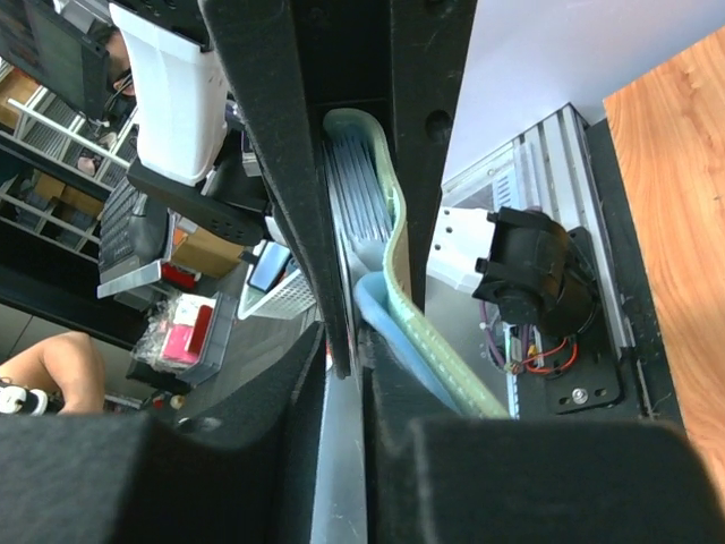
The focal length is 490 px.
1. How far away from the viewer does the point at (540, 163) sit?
Approximately 0.638 m.
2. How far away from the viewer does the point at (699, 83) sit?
Approximately 0.503 m.
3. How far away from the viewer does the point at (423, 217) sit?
Approximately 0.146 m.
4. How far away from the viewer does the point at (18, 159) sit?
Approximately 3.924 m.
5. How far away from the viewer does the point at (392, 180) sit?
Approximately 0.135 m.
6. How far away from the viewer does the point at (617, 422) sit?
Approximately 0.033 m.
